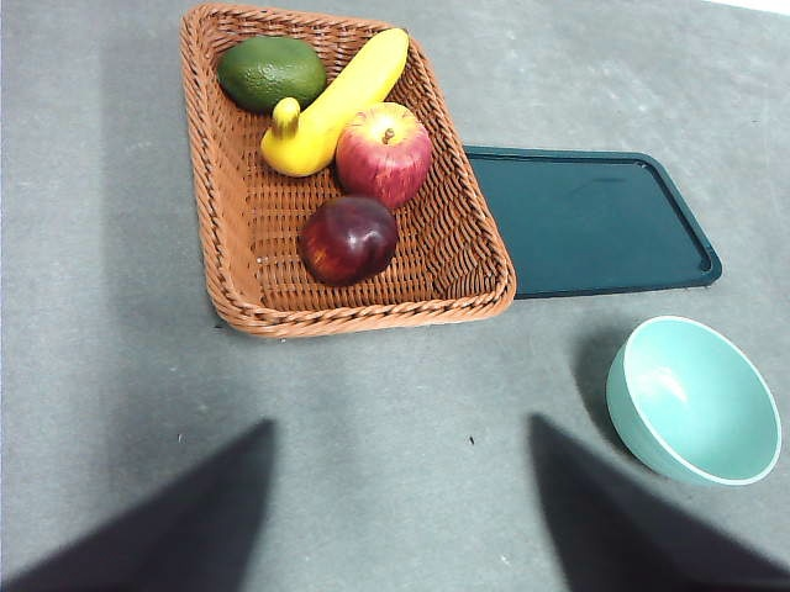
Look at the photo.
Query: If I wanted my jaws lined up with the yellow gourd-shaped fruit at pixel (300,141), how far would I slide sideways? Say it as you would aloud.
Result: Left three inches.
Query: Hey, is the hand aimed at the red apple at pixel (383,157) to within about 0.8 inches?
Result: No.
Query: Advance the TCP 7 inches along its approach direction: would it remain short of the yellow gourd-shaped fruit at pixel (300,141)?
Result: Yes.
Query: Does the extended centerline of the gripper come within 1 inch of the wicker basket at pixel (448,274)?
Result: No.
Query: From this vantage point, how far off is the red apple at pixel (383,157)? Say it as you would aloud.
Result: Fifteen inches.
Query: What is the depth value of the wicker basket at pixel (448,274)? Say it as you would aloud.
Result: Sixteen inches.
